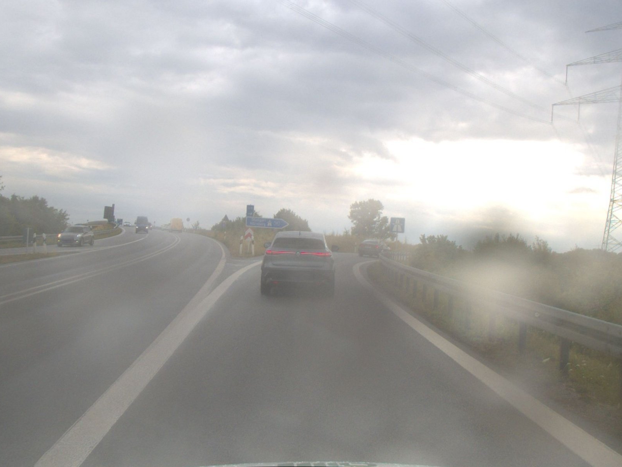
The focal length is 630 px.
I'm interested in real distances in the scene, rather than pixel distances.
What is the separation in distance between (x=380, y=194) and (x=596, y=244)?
2966 cm

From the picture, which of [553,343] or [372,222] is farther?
[372,222]

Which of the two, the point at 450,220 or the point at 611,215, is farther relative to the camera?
the point at 450,220

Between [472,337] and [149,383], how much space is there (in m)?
5.45

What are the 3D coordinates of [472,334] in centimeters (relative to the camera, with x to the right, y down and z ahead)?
(259, 155, 1016)

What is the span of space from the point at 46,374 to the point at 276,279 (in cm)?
771

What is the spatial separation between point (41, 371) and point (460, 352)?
16.9 feet

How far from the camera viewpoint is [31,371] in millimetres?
6516

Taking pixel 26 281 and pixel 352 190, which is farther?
pixel 352 190

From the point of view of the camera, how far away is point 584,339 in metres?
6.89

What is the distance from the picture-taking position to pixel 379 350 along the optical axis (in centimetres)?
816

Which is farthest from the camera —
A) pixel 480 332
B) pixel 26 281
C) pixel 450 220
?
pixel 450 220

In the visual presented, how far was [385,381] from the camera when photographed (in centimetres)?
654

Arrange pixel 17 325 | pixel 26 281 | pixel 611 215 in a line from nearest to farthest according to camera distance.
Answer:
1. pixel 611 215
2. pixel 17 325
3. pixel 26 281

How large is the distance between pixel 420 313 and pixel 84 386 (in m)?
8.21

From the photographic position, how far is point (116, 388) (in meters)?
5.79

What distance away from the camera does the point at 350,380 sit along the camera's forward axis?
21.6 feet

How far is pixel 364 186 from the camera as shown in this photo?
36.5 metres

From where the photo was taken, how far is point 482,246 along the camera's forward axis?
221ft

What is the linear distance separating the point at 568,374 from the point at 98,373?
5240 mm

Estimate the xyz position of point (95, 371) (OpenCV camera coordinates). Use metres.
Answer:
(-2.26, 1.38, 6.53)

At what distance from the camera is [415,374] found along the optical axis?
6.92 metres

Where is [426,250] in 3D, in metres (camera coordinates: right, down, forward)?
(6.59, 0.92, 36.14)
